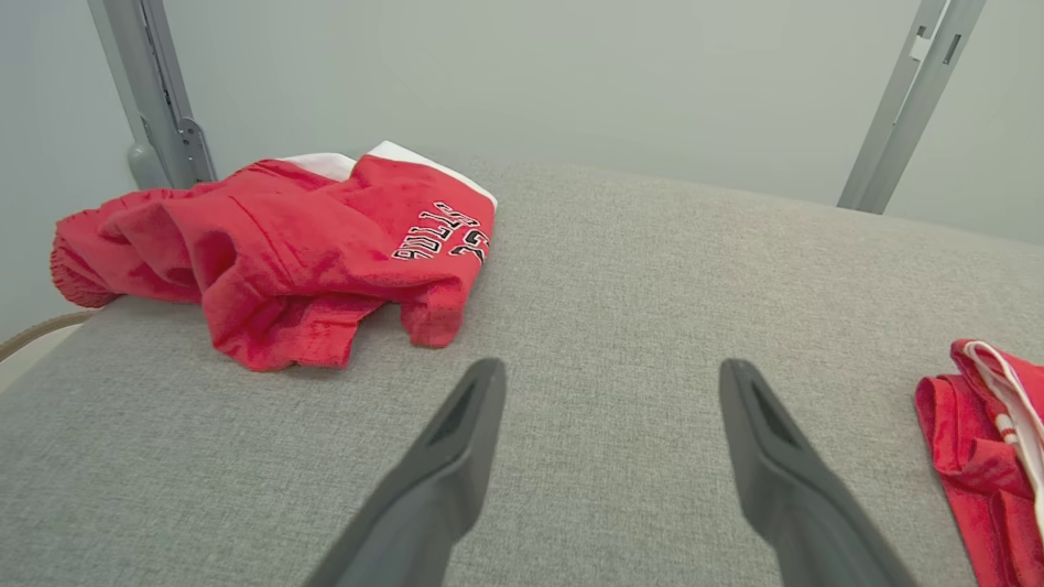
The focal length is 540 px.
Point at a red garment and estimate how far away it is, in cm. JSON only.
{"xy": [283, 245], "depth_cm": 23.5}
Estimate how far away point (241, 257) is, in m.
0.221
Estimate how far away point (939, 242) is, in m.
0.447
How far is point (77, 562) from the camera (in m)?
0.177
